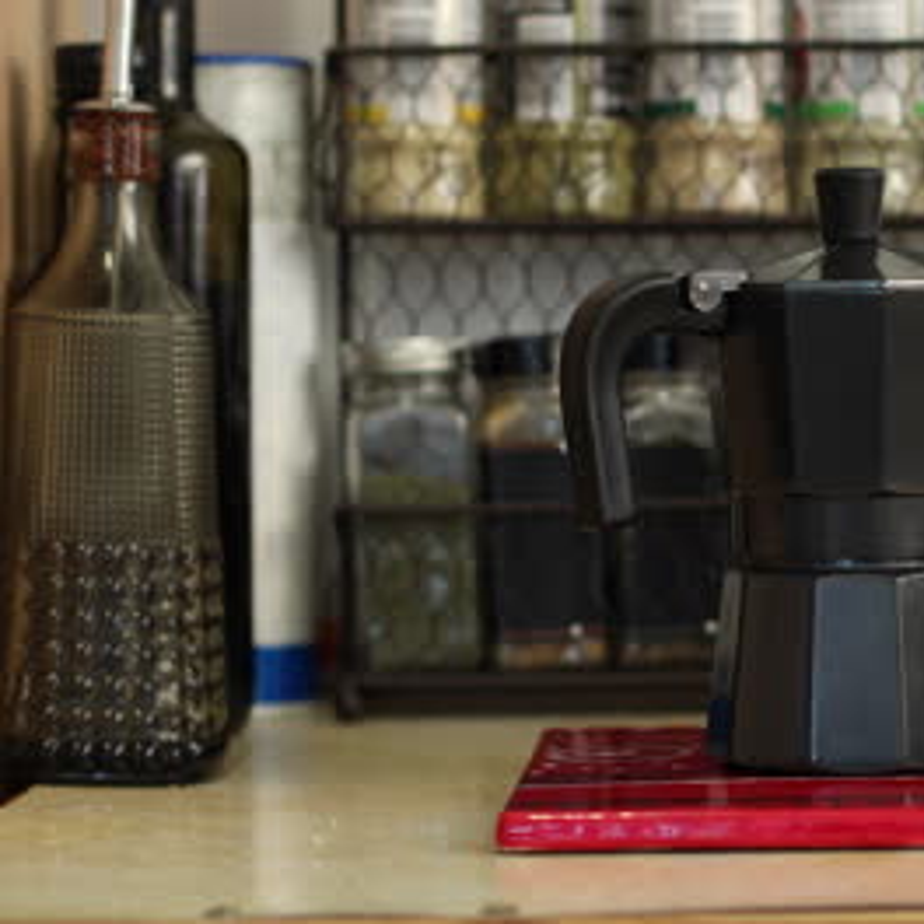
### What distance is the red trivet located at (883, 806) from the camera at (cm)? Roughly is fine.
103

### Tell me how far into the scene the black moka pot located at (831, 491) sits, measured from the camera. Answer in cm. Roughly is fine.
105

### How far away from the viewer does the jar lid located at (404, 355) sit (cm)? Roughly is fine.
124

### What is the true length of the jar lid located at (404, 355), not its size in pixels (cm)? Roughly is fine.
4

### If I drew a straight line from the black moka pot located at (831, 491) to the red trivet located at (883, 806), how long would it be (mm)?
92

